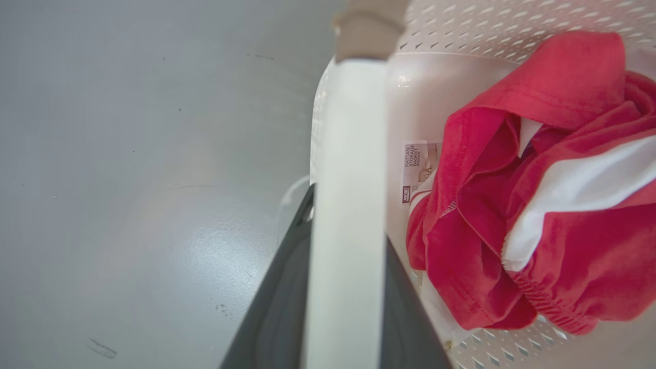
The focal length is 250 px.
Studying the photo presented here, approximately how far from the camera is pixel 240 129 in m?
0.18

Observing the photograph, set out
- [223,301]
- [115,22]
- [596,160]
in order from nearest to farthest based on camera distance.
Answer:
1. [596,160]
2. [115,22]
3. [223,301]

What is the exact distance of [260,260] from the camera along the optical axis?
195 mm

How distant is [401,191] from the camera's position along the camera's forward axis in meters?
0.18

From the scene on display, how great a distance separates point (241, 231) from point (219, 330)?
88 mm

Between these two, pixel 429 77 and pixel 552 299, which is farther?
pixel 429 77

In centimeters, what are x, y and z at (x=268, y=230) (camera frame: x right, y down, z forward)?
(-4.5, 4.1, 19.1)

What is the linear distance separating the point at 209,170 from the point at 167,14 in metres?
0.10

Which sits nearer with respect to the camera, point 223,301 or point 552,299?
point 552,299

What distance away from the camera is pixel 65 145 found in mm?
150

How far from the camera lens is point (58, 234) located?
15.9cm

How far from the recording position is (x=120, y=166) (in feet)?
0.53

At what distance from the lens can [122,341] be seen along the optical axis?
18.3 centimetres

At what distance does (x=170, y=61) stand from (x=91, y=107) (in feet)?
0.18

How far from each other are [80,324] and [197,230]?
111mm

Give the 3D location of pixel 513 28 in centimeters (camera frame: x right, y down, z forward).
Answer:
(10.4, -8.3, 13.6)

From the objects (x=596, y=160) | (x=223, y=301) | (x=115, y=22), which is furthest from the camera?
(x=223, y=301)

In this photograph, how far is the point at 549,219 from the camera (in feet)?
0.37

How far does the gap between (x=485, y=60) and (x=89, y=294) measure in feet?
1.04

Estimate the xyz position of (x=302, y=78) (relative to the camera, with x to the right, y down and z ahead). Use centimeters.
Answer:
(-1.7, -6.8, 17.4)

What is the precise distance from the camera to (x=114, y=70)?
14.8 centimetres

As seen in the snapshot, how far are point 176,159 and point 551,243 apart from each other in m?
0.22

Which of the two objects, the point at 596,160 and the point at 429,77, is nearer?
the point at 596,160
